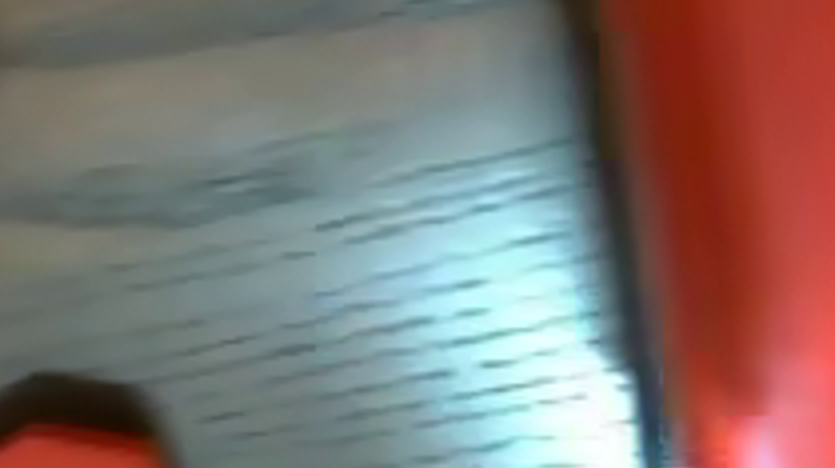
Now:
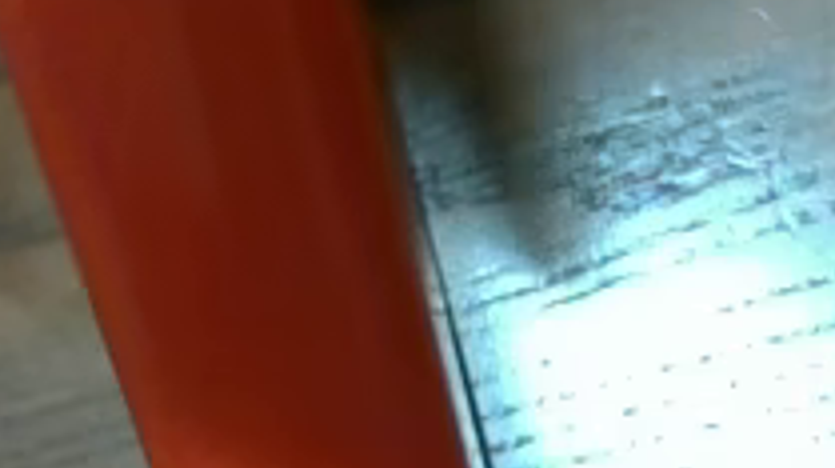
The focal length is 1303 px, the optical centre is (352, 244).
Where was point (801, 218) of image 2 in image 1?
out of view
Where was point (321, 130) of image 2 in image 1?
out of view
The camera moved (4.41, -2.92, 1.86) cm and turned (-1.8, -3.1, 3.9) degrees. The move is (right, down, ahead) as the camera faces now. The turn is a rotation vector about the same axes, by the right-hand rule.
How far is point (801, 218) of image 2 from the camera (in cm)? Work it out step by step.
Same point in image 1: out of view, so can't triangulate
Estimated depth ~ 11.5 cm
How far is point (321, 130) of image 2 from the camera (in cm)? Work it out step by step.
Same point in image 1: out of view, so can't triangulate
Estimated depth ~ 7.8 cm
